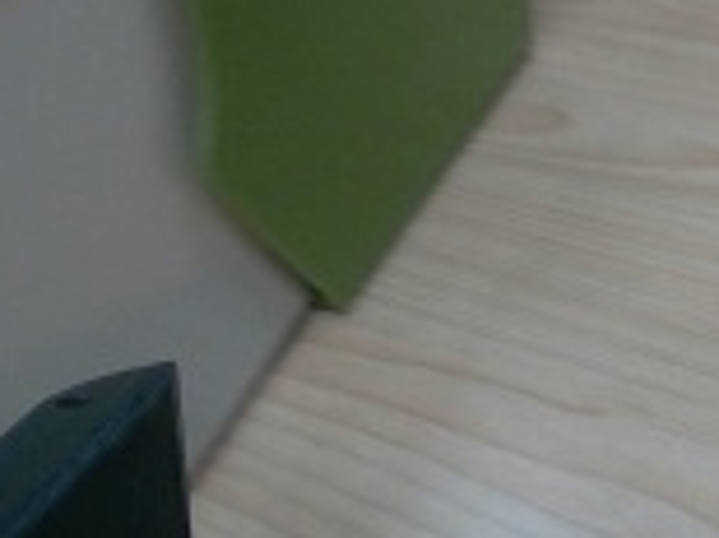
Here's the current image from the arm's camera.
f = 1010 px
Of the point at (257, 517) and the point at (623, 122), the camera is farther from the point at (623, 122).
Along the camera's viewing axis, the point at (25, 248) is 15.8 cm out.
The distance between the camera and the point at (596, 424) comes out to 21.4 cm.
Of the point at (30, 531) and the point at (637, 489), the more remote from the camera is the point at (637, 489).
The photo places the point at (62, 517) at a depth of 7.2 cm.
